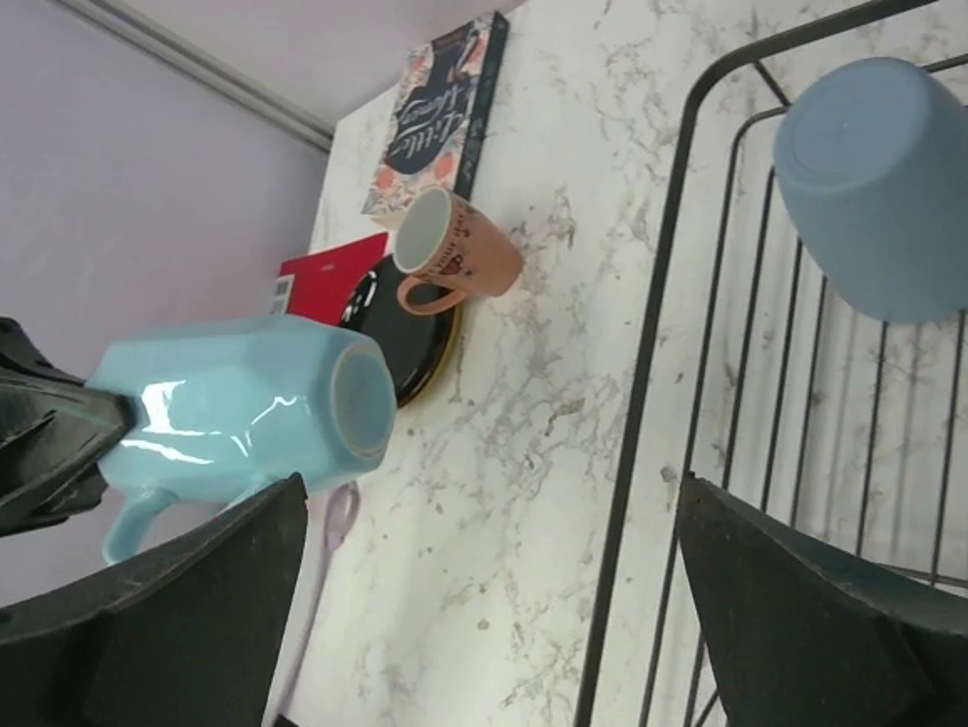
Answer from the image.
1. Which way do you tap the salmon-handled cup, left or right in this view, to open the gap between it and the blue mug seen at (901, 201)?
Left.
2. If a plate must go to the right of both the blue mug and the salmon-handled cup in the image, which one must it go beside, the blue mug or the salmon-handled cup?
The blue mug.
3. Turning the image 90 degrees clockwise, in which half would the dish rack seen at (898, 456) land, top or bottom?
Bottom.
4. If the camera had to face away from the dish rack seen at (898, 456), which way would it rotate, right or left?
Left.
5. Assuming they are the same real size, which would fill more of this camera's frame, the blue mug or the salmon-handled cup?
The blue mug.
